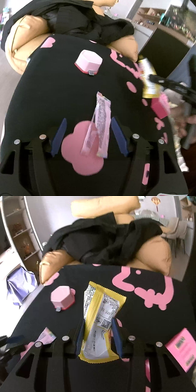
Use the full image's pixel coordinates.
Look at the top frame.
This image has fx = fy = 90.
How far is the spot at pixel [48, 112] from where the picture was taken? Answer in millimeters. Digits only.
126
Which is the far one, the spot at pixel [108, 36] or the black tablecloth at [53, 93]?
spot at pixel [108, 36]
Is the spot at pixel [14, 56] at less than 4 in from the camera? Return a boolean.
False
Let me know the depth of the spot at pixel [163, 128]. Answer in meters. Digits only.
0.273
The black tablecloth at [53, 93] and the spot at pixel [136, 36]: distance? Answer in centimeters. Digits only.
280.0
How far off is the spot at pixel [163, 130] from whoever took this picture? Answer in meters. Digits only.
0.262
